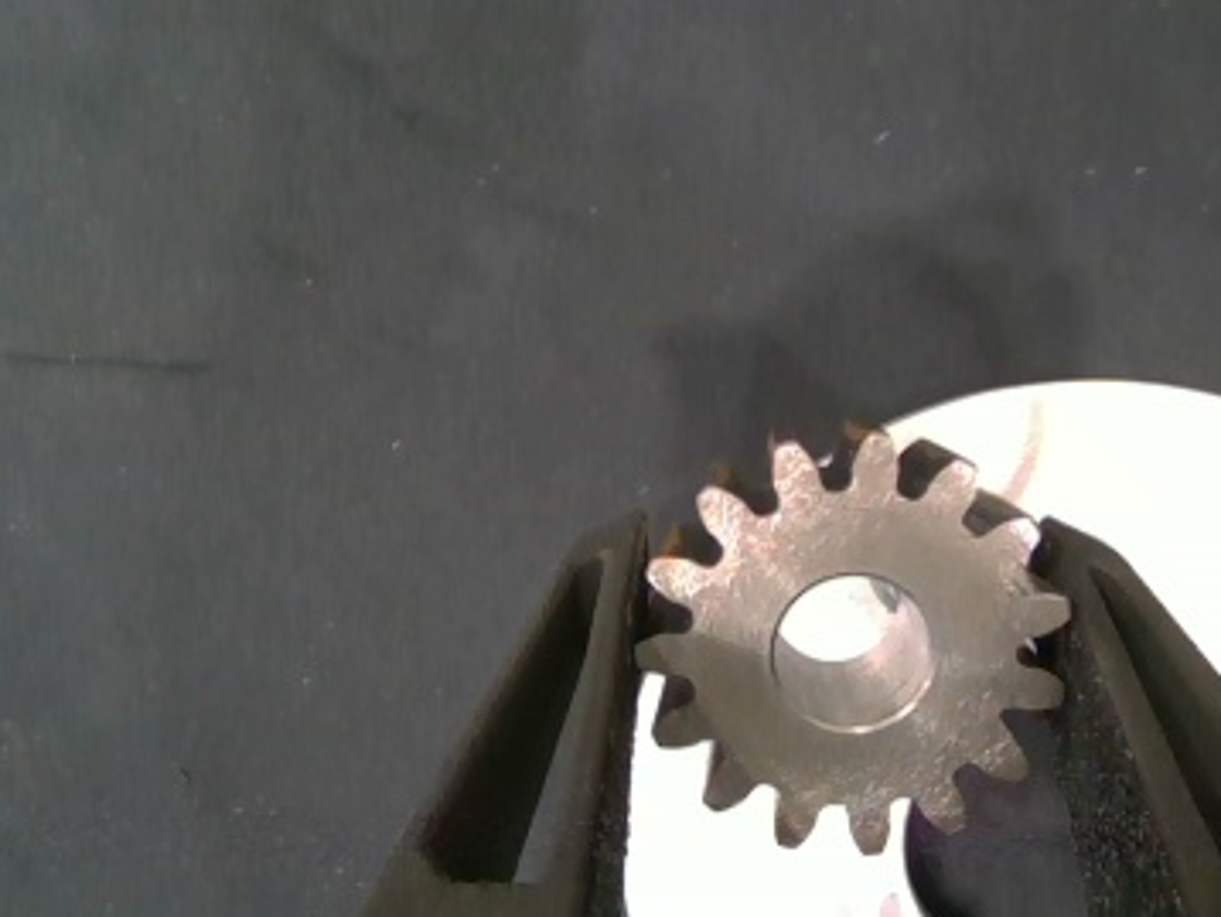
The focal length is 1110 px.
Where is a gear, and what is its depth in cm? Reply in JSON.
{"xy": [847, 724], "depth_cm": 11.0}
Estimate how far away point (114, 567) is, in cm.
17.2
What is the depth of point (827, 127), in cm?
15.8
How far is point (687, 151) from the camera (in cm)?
15.9
